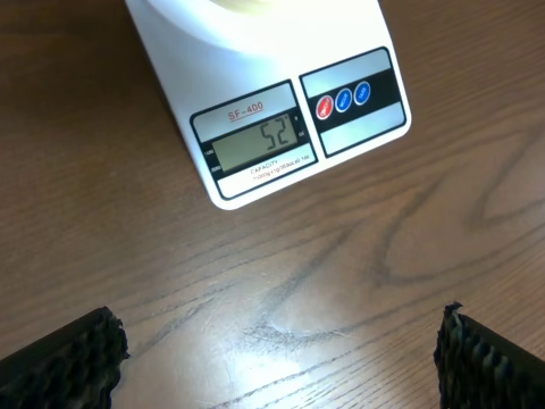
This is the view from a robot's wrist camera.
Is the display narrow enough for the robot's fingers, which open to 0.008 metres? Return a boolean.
false

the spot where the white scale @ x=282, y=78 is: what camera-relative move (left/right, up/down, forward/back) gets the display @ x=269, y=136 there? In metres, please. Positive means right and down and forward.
+0.008, -0.035, -0.003

